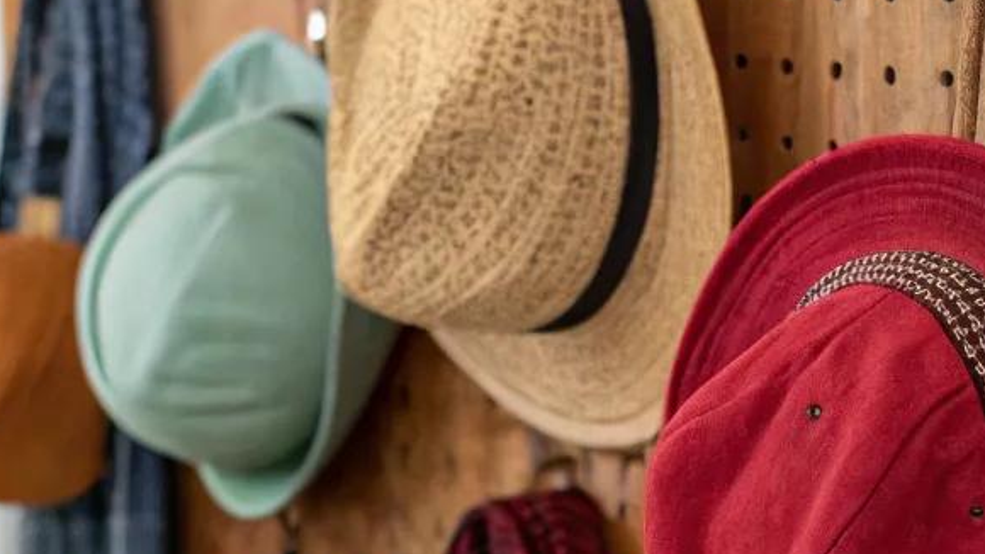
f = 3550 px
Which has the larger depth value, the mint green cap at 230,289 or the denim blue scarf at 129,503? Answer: the denim blue scarf
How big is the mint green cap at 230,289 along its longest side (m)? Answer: approximately 0.29 meters
